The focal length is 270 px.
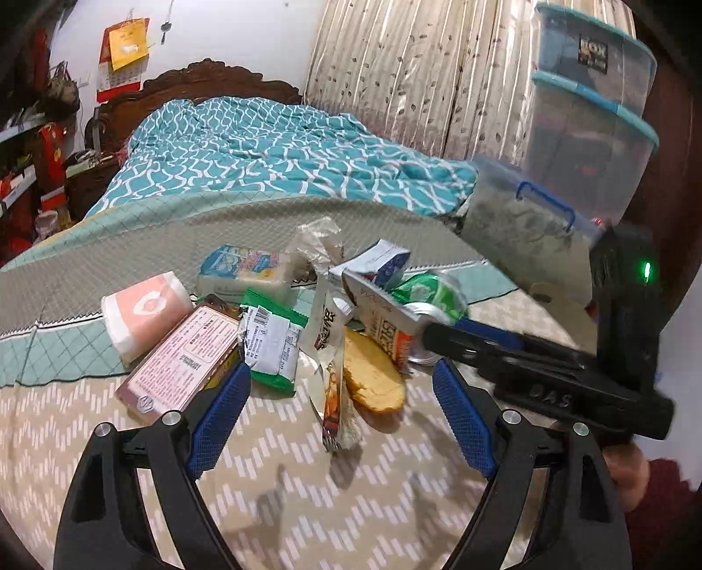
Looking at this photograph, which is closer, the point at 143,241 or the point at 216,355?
the point at 216,355

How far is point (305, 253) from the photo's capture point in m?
0.29

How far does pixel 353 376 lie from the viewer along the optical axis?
0.660 ft

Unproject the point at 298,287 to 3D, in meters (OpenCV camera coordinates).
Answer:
(-0.054, -0.009, 0.310)

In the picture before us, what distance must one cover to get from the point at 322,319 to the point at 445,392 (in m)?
0.15

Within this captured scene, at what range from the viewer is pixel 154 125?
1125 mm

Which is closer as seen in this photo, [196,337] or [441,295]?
[196,337]

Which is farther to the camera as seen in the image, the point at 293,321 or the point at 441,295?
the point at 441,295

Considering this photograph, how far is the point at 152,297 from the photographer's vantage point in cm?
19.3

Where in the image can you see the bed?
[395,482]

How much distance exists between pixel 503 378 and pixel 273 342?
0.17 metres

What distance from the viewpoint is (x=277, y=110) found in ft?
5.28

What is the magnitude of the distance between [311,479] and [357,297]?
14.7 cm

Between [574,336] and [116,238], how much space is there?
0.93 m

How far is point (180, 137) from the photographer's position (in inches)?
44.11

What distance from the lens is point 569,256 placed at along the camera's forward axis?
435mm

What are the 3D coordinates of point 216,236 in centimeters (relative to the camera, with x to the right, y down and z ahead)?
(-19.6, -9.0, 37.6)

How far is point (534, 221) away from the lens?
486 mm
